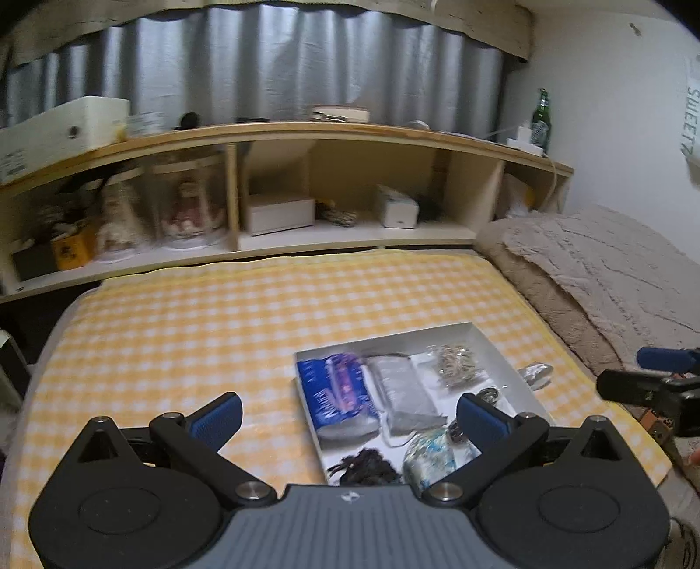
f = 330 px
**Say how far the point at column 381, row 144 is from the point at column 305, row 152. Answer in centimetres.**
27.6 centimetres.

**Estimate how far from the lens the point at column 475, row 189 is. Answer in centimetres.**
89.3 centimetres.

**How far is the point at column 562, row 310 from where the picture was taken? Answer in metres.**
0.622 metres.

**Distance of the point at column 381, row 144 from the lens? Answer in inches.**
35.1 inches.

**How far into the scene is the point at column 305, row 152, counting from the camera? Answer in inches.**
29.4 inches.

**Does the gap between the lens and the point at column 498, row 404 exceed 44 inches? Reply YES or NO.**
NO.

